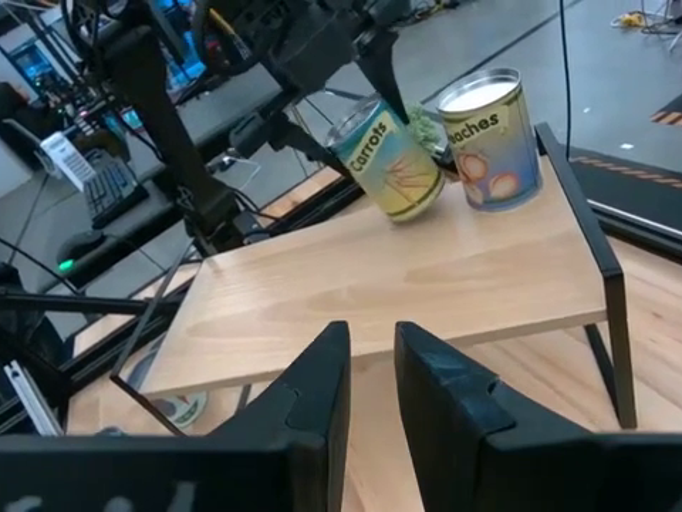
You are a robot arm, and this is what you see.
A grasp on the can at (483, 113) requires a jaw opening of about 62 mm.
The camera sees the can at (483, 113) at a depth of 341 mm.
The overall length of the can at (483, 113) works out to 115 mm.
